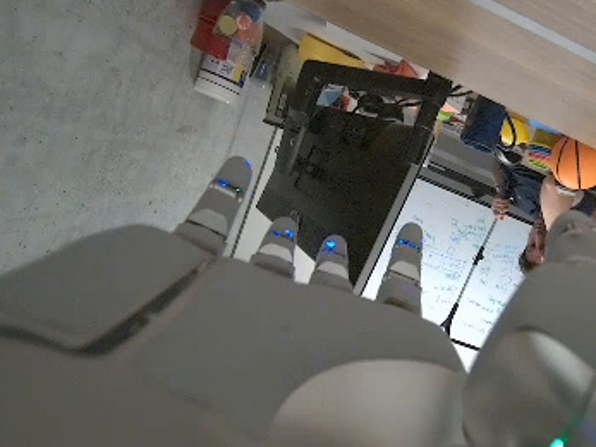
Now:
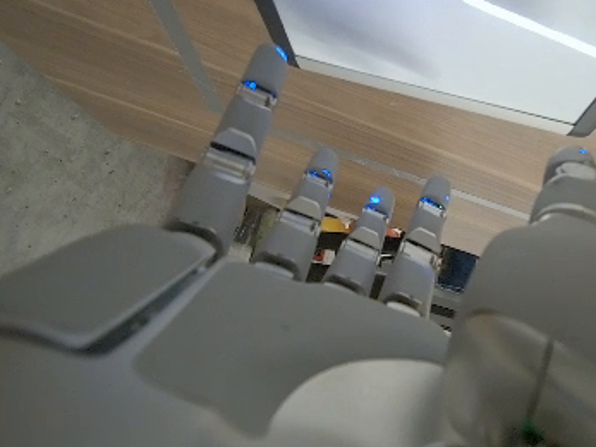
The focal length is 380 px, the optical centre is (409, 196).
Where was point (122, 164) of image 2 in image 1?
out of view
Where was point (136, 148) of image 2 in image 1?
out of view
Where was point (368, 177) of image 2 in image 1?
out of view
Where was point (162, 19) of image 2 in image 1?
out of view
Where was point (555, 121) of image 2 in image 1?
out of view
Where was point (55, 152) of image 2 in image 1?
out of view
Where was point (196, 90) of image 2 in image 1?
out of view
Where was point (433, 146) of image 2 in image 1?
out of view
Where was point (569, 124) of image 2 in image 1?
out of view
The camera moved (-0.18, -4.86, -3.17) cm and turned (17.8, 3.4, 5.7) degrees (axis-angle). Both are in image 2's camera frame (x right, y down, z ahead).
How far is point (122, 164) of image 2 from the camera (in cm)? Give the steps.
Same point in image 1: out of view, so can't triangulate
Estimated depth ≈ 66.7 cm
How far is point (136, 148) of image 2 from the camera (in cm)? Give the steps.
Same point in image 1: out of view, so can't triangulate
Estimated depth ≈ 69.9 cm
